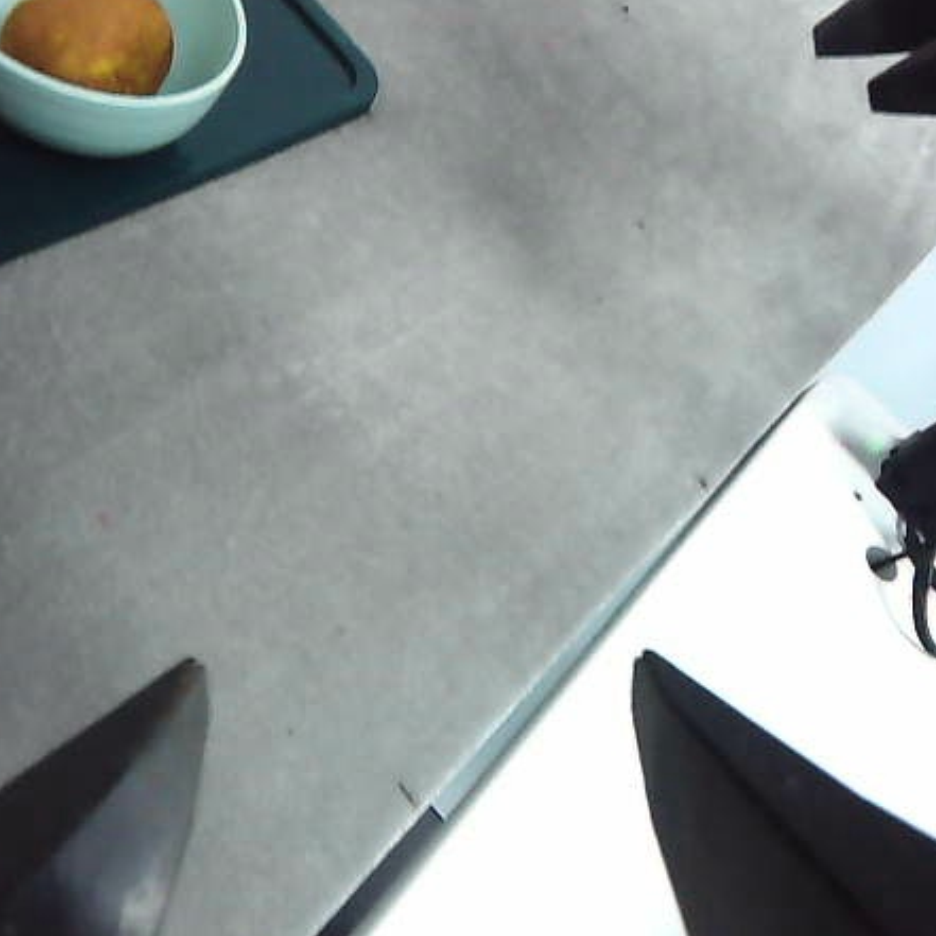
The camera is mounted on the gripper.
Operator: Looking at the gripper, is the brown fruit off to its left or its right?
Robot: left
Operator: Is the teal-green bowl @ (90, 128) inside 16cm of the manipulator's finger tips? Return a boolean.
Robot: false
Operator: How far to go forward till I'm level with the brown fruit? Round it.
Robot: 30cm
